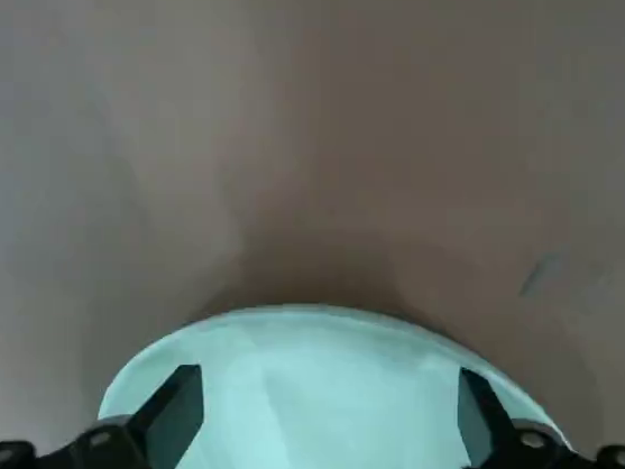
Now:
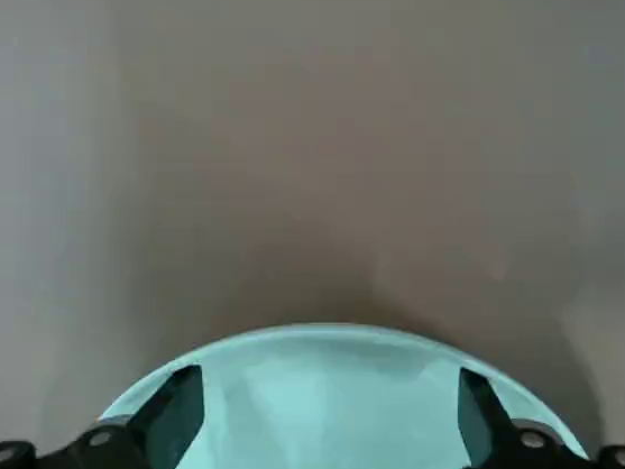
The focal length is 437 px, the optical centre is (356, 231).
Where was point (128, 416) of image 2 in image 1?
on the gripper
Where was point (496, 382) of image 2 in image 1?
moved
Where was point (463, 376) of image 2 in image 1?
on the gripper
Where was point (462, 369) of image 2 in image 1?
on the gripper
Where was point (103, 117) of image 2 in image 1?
out of view
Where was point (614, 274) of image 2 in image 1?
out of view
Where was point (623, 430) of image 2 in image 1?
out of view
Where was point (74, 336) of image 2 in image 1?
out of view
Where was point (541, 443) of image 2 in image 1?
on the gripper
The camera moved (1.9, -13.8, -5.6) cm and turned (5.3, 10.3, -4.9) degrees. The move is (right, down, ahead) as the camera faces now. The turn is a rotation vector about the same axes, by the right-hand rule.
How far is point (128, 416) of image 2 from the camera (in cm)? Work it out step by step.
Same point in image 1: it moves with the camera, so can't triangulate
Estimated depth ≈ 10.9 cm
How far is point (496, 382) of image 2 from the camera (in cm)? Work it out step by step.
Same point in image 1: it moved, so can't triangulate
Estimated depth ≈ 12.8 cm
